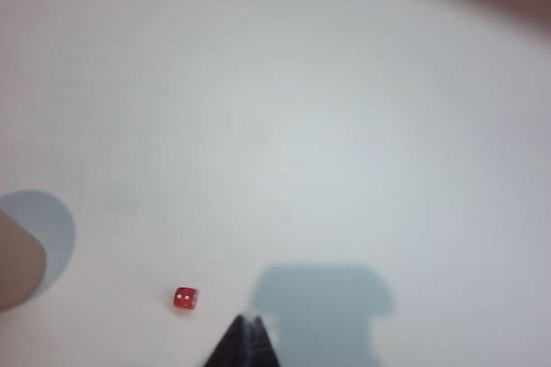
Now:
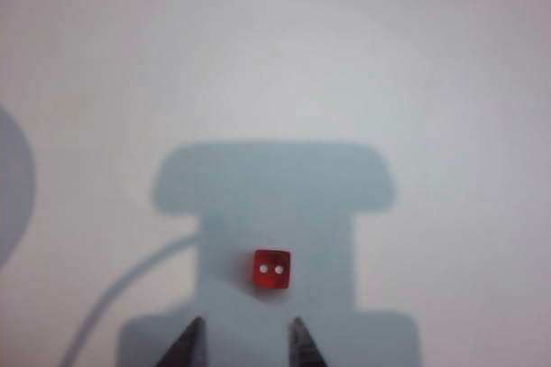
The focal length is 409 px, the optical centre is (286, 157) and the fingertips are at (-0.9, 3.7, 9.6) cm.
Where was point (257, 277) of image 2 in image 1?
[175, 301]
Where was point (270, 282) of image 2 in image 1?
[183, 304]
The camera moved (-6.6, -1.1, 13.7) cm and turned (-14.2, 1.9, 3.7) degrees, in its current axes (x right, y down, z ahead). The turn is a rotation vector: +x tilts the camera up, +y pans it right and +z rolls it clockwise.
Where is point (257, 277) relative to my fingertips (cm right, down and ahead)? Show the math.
Same point in image 1: (175, 301)
Lens distortion: small
With the camera's turn undone = (175, 301) rotated by (14.2, -1.9, -3.7) degrees = (173, 202)
Parallax in x = 173 - 257 = -84 px
Pixels from centre = 173 - 286 = -113 px
Depth = (focal length * move right - pixels from centre * move ahead) / parallax = (409 * (-6.6) - (-113) * 13.7) / (-84) = (-2699.4 - (-1548.1)) / (-84) = -1151.3 / (-84) = 13.7 cm
Right of the camera = (x - centre x) * depth / focal length = (257 - 286) * 13.7 / 409 = -1.0 cm
Down from the camera = (y - centre y) * depth / focal length = (277 - 157) * 13.7 / 409 = 4.0 cm
From the fingertips = (right, down, depth) - fingertips = (-1.0, 4.0, 13.7) - (-0.9, 3.7, 9.6) = (-0.1, 0.3, 4.1) cm
Between the fingers? no
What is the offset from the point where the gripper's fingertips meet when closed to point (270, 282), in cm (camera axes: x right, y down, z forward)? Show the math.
Same point in image 1: (183, 304)
Lens distortion: small
With the camera's turn undone = (183, 304) rotated by (14.2, -1.9, -3.7) degrees = (181, 204)
Parallax in x = 181 - 270 = -89 px
Pixels from centre = 181 - 286 = -105 px
Depth = (focal length * move right - pixels from centre * move ahead) / parallax = (409 * (-6.6) - (-105) * 13.7) / (-89) = (-2699.4 - (-1438.5)) / (-89) = -1260.9 / (-89) = 14.2 cm
Right of the camera = (x - centre x) * depth / focal length = (270 - 286) * 14.2 / 409 = -0.6 cm
Down from the camera = (y - centre y) * depth / focal length = (282 - 157) * 14.2 / 409 = 4.3 cm
From the fingertips = (right, down, depth) - fingertips = (-0.6, 4.3, 14.2) - (-0.9, 3.7, 9.6) = (0.3, 0.6, 4.6) cm
Between the fingers? no
